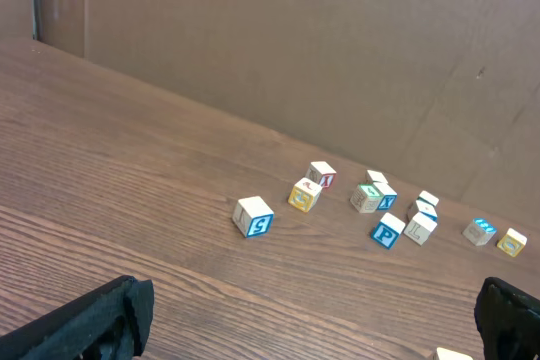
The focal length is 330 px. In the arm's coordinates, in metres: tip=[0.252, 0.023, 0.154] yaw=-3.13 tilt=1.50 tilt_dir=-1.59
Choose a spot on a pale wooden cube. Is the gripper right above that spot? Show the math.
Pale wooden cube: at (253, 215)
Where the gripper would land: below the image
Error right in the image ≈ -0.003 m
Error up in the image ≈ 0.211 m
Image right, in the arm's axes = (cos(yaw), sin(yaw)) = (cos(-3.13), sin(-3.13)) = (-1.000, -0.012)
Image up, in the arm's axes = (-sin(yaw), cos(yaw)) = (0.012, -1.000)
Move = error right × image right + error up × image up = -0.003 × (-1.000, -0.012) + 0.211 × (0.012, -1.000) = (0.006, -0.211) m
Goal = tip + move = (0.252, 0.023) + (0.006, -0.211) = (0.258, -0.188) m
Distance to move = √(0.006² + (-0.211)²) = 0.211 m
Lined up (within 0.02 m)? 0.211 ≥ 0.02, so no
